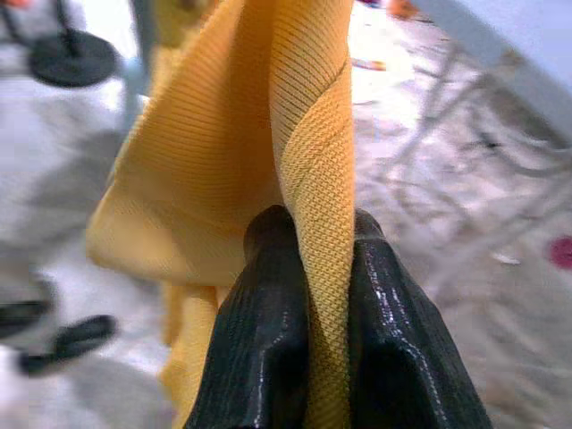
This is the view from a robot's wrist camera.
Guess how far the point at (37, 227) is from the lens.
89.5 centimetres
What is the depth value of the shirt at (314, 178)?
6.2 centimetres
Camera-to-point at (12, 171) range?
95.0 centimetres
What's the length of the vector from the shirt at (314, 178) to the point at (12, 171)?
115.0 centimetres
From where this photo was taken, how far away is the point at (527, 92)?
43.2 centimetres
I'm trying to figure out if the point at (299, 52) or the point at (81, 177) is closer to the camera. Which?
The point at (299, 52)
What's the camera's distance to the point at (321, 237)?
6.2 centimetres
